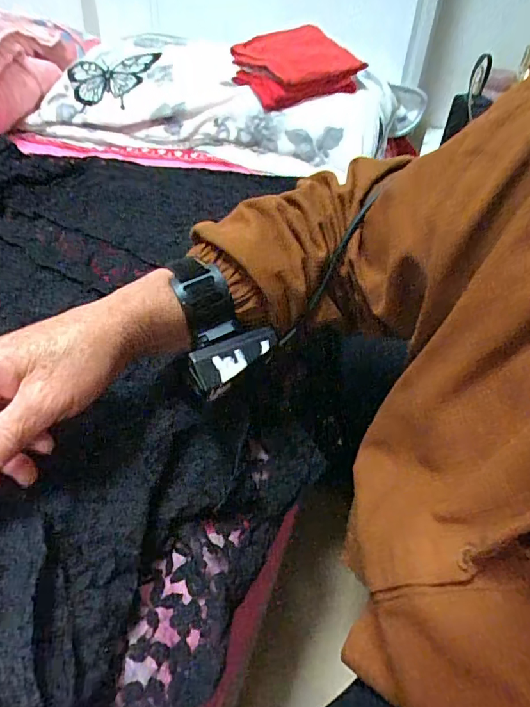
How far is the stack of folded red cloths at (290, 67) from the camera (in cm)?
74.0
